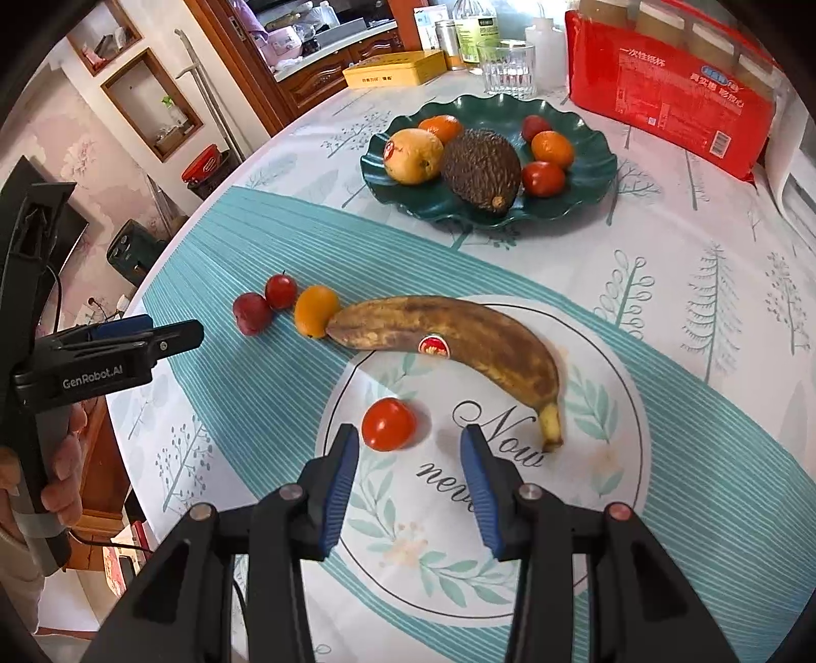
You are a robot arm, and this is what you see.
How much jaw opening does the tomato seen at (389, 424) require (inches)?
Around 1.2 in across.
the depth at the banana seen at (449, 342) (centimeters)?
It's about 16.2 cm away.
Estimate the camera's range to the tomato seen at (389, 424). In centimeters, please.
The tomato seen at (389, 424) sits about 16.0 cm away.
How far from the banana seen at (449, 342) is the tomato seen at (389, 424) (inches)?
Approximately 2.1 in.
